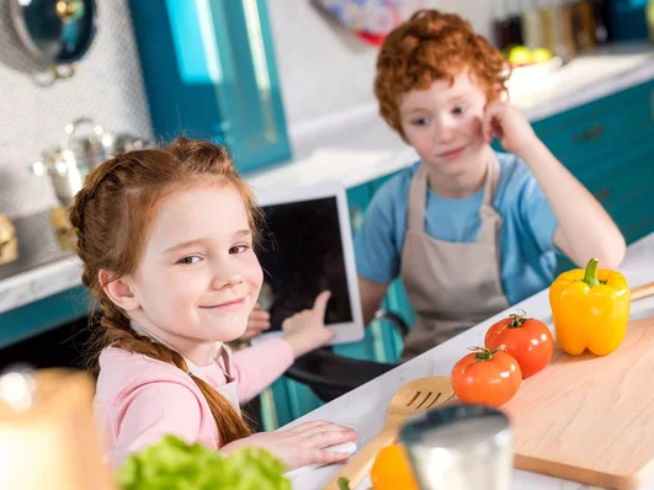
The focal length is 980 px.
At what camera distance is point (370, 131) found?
326 cm

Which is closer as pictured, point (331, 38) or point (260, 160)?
point (260, 160)

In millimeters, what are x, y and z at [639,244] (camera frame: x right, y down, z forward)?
(552, -1, 1722)

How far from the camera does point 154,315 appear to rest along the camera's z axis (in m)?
1.21

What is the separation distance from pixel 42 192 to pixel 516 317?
5.91ft

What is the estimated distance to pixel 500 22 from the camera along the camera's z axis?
164 inches

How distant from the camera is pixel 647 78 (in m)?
3.56

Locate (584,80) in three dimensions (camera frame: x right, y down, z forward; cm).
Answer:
(90, -58, 343)

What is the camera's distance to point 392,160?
2706 mm

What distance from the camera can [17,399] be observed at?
1.55 feet

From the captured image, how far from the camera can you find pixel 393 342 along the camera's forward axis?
8.35 feet

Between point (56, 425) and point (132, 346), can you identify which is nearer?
point (56, 425)

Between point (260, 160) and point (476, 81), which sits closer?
point (476, 81)

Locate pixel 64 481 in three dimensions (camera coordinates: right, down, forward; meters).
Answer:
(-0.13, 0.11, 0.47)

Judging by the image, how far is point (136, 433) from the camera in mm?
1040

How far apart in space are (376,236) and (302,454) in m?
0.95

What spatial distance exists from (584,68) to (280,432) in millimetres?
2962

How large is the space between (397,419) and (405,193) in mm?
902

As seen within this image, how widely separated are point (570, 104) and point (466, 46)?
4.85 ft

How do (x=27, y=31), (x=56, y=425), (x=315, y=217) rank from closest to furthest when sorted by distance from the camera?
(x=56, y=425), (x=315, y=217), (x=27, y=31)

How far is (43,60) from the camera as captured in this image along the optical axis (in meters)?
2.63

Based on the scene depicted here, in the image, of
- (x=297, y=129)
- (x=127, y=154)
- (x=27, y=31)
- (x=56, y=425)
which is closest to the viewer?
(x=56, y=425)

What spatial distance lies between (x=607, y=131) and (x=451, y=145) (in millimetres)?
1919
